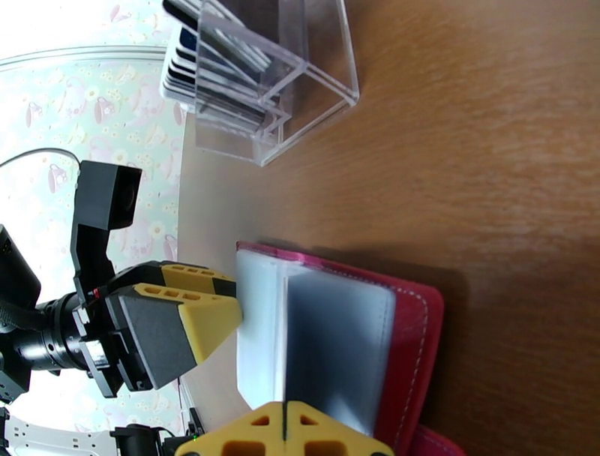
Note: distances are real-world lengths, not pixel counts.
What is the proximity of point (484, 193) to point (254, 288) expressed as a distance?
12.6 centimetres

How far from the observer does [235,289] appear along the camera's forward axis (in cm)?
20.5

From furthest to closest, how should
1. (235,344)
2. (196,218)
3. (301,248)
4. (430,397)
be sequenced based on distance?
(196,218) > (235,344) > (301,248) > (430,397)

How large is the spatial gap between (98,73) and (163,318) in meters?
0.70

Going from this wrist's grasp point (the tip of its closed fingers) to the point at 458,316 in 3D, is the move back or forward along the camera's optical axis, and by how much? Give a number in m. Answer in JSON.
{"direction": "back", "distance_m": 0.017}

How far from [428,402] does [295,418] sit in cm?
3.9

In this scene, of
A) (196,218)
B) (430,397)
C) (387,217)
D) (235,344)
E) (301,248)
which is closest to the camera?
(430,397)

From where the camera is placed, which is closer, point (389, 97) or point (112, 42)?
point (389, 97)

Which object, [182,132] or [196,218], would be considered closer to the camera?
[196,218]

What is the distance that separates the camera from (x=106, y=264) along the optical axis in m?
0.19

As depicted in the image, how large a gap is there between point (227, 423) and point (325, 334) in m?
0.25

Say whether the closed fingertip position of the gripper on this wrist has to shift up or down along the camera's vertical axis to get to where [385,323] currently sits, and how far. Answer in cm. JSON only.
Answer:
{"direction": "up", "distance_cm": 2.9}

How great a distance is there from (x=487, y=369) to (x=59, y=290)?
76.1 cm

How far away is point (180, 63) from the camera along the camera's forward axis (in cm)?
8.9

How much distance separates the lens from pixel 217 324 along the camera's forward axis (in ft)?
0.54

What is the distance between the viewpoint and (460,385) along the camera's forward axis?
0.07m

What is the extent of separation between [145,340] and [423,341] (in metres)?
0.14

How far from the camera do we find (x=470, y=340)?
6.9 centimetres

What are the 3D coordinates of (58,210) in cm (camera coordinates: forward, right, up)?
(53.5, -52.1, 8.1)

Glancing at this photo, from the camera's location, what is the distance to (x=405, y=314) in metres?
0.08

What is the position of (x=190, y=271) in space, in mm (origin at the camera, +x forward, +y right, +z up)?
(216, -75, -17)

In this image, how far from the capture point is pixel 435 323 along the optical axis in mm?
72

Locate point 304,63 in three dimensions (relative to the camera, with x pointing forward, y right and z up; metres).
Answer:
(0.089, 0.003, 0.059)

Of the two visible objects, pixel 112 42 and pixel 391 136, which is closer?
pixel 391 136

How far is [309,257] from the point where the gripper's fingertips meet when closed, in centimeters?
6.1

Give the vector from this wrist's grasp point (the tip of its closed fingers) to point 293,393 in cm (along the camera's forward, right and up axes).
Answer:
(3.5, -0.3, -1.3)

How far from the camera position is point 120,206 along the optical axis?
176 millimetres
